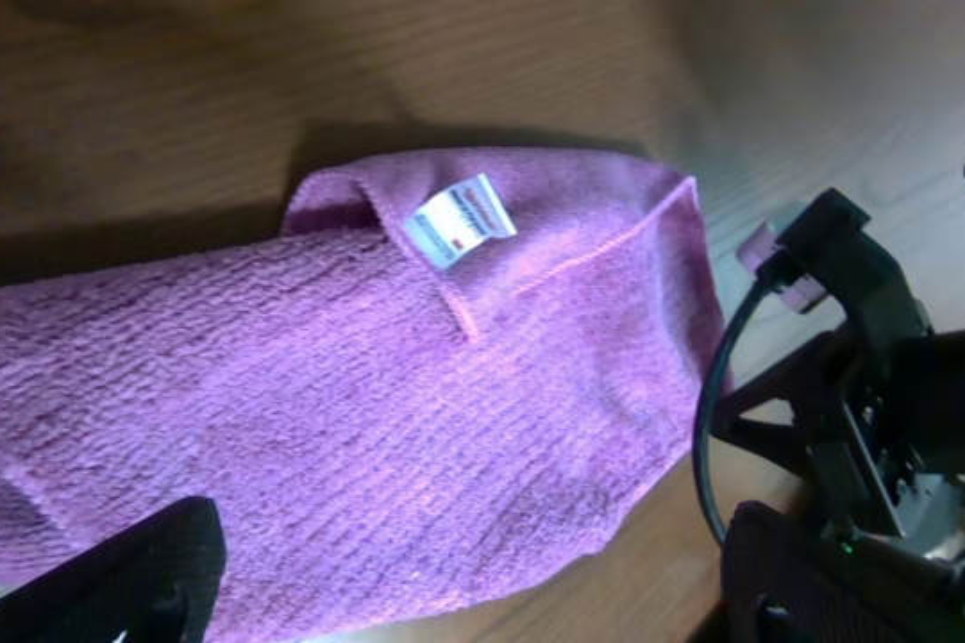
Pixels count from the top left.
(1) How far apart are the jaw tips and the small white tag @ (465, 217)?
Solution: Approx. 0.107 m
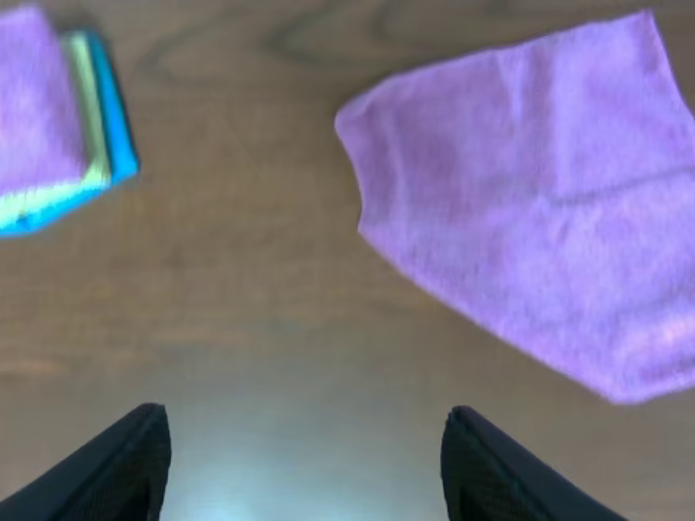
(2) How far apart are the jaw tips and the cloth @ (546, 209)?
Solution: Approx. 0.347 m
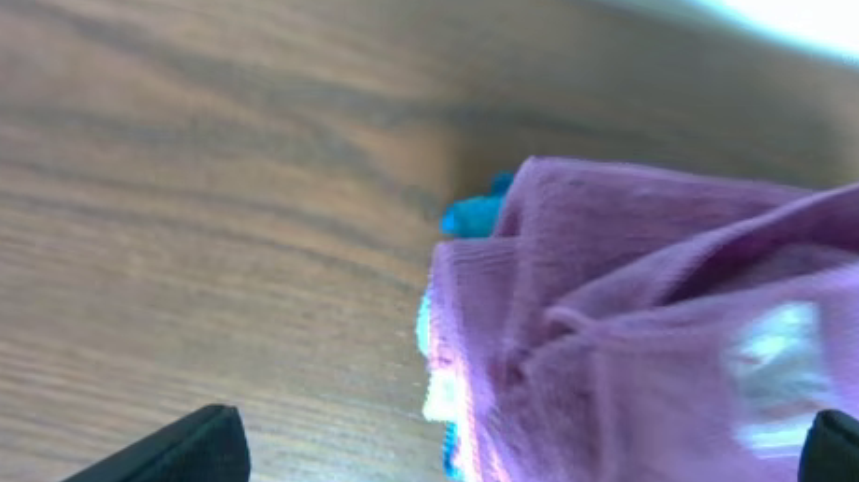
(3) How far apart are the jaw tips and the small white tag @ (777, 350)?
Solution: Approx. 0.079 m
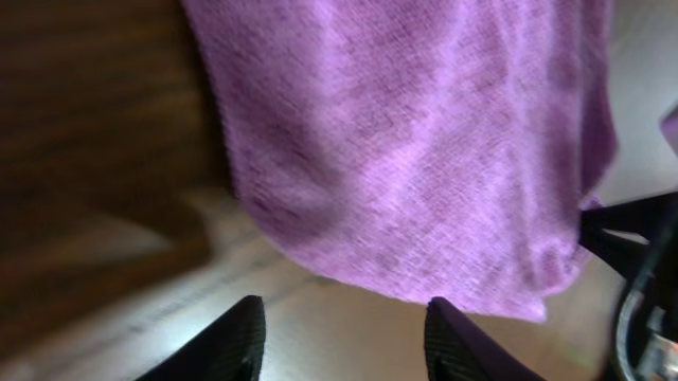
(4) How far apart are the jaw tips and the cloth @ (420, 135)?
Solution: Approx. 0.082 m
